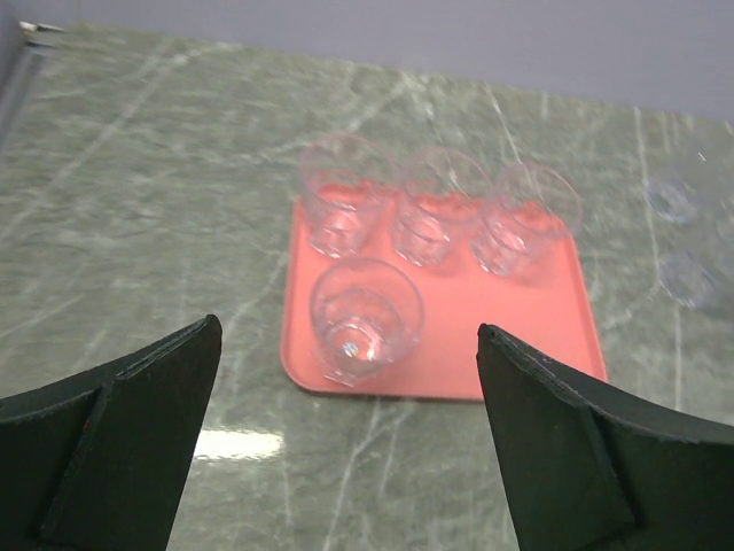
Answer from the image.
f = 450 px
Looking at the image, is the salmon-pink tray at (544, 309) situated on the gripper's left or right? Answer: Right
